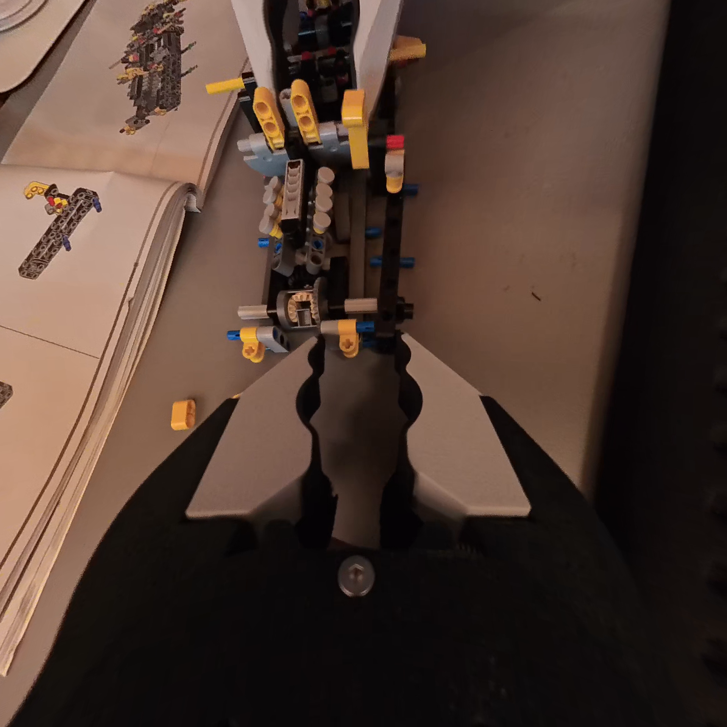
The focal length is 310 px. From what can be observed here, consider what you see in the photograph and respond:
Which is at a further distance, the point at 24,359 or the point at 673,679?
the point at 24,359

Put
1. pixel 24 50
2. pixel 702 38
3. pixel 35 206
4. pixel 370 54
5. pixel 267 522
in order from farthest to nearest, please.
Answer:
pixel 24 50 → pixel 35 206 → pixel 702 38 → pixel 370 54 → pixel 267 522

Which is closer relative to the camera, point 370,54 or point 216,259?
point 370,54

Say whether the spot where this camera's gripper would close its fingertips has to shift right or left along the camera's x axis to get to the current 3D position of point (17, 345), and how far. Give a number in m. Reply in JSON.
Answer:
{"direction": "left", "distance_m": 0.210}

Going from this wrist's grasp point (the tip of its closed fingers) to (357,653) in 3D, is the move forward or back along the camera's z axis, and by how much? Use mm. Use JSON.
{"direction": "back", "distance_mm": 111}

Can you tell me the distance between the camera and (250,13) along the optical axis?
0.125 m

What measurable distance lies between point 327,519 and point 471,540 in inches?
3.55

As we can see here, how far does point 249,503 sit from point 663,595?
0.438ft

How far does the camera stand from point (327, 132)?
13.7cm

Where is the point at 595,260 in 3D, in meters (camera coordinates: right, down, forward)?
(0.115, -0.051, 0.152)

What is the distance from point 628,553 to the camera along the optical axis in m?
0.106

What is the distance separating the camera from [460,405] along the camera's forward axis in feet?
0.298

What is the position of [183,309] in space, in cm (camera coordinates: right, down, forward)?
(-10.7, -3.2, 18.1)

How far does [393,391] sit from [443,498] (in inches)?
3.34

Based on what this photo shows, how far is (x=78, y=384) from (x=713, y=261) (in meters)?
0.311

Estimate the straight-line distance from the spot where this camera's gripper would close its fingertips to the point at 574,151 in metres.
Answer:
0.157

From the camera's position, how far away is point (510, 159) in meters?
0.175

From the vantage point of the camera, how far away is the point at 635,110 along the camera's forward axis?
0.170 metres

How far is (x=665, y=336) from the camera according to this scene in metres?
0.122

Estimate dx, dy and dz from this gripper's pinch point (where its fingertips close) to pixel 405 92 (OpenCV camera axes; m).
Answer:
(0.028, -0.164, 0.048)

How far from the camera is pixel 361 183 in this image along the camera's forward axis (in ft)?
0.551

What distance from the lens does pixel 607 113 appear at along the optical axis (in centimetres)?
17.3

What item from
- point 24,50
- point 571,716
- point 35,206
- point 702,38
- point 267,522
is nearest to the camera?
point 571,716

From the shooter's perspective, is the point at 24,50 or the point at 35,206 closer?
the point at 35,206

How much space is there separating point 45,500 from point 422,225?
249 mm

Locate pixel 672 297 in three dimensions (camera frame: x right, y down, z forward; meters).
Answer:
(0.127, -0.027, 0.126)

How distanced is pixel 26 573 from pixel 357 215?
9.72 inches
